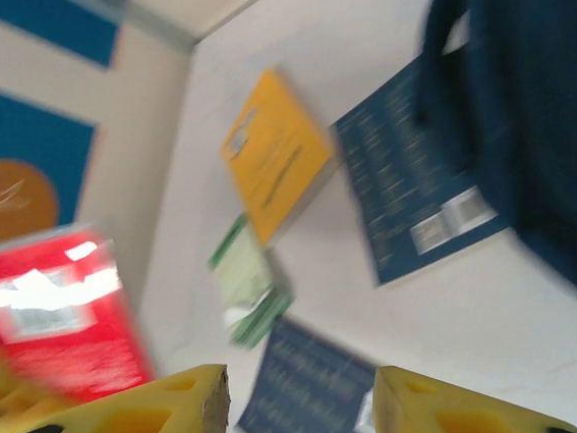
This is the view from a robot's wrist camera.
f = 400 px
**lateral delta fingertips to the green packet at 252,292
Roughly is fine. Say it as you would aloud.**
left by five centimetres

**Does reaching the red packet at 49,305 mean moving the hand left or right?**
left

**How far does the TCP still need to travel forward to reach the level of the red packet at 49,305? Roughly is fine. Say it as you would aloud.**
six centimetres

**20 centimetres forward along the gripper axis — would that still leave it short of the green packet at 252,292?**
yes

